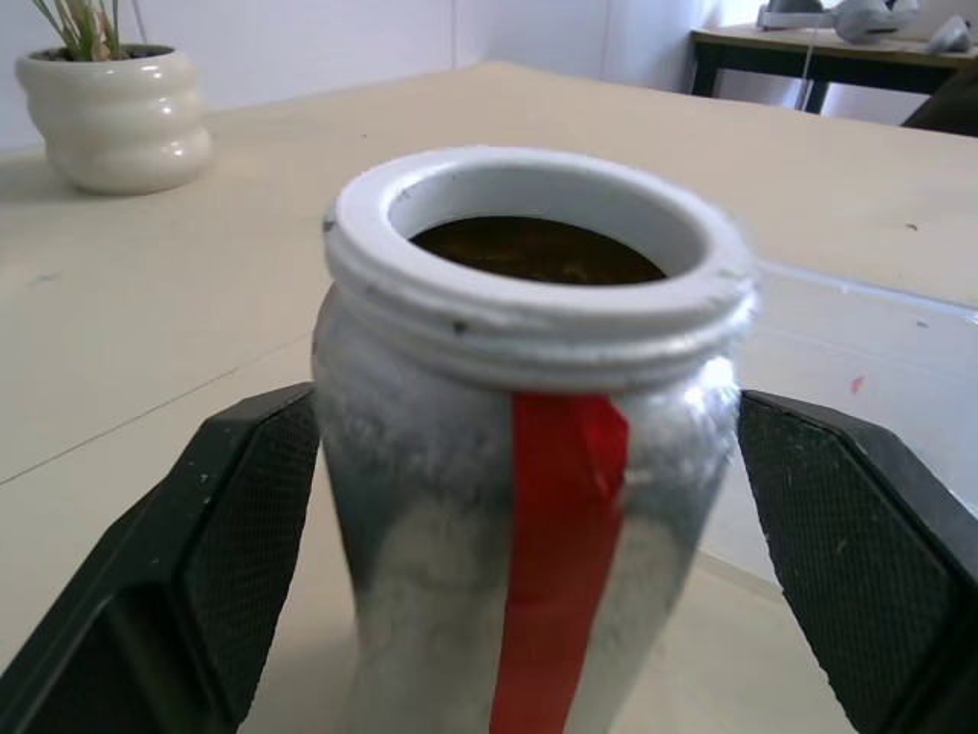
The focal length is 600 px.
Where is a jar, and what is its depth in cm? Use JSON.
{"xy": [505, 435], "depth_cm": 5.8}
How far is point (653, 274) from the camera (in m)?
0.077
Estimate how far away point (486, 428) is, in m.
0.059
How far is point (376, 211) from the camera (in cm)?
6.3
